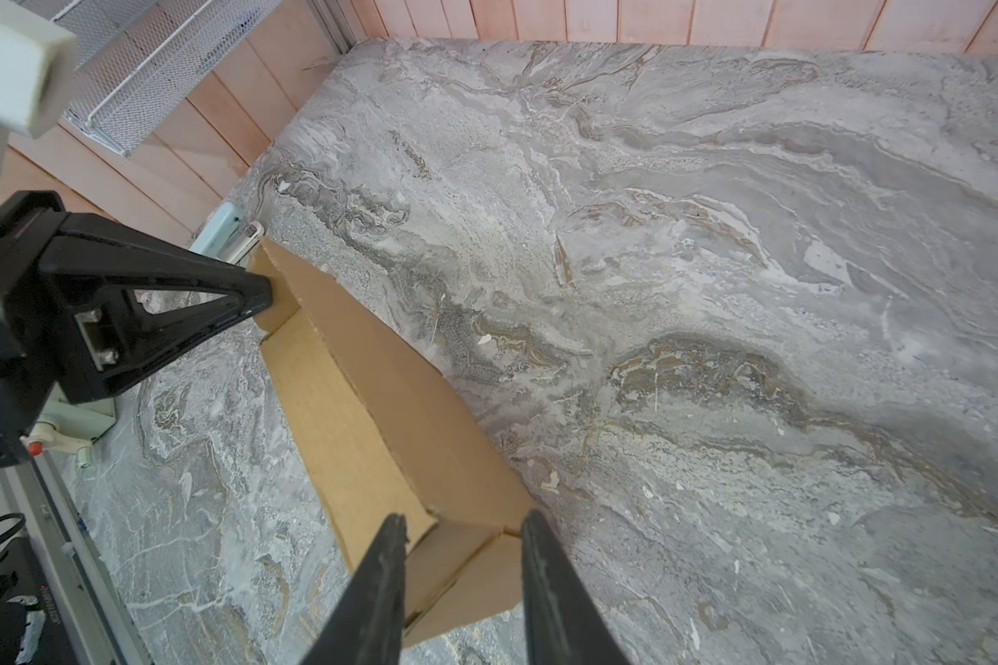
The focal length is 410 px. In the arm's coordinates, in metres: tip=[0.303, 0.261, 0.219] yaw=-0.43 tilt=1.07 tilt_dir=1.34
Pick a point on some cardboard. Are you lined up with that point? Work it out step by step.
Cardboard: at (390, 439)
Where the gripper would land if it went straight down: (574, 570)
Error right in the image ~ -0.037 m
Error up in the image ~ 0.029 m
Image right, in the arm's axes = (cos(yaw), sin(yaw)) = (cos(-0.43), sin(-0.43)) = (0.909, -0.417)
Image up, in the arm's axes = (-sin(yaw), cos(yaw)) = (0.417, 0.909)
Move = error right * image right + error up * image up = -0.037 * (0.909, -0.417) + 0.029 * (0.417, 0.909) = (-0.022, 0.042) m
New position = tip + move = (0.303, 0.261) + (-0.022, 0.042) = (0.281, 0.303) m
Length of the move = sqrt((-0.022)**2 + 0.042**2) = 0.047 m
Lined up (within 0.02 m)? 0.047 >= 0.02, so no
